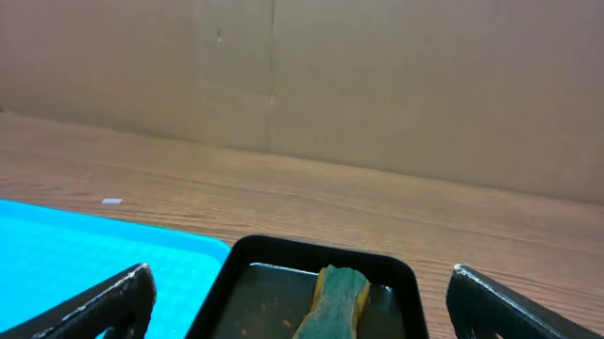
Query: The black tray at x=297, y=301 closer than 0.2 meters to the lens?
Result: No
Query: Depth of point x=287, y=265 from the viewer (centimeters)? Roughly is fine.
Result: 34 centimeters
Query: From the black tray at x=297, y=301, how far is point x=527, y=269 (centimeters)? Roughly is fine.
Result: 30 centimeters
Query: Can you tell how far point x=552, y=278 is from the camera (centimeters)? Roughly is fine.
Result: 38 centimeters
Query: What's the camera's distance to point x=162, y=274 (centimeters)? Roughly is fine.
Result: 33 centimeters
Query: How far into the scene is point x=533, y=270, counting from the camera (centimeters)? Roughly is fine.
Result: 39 centimeters
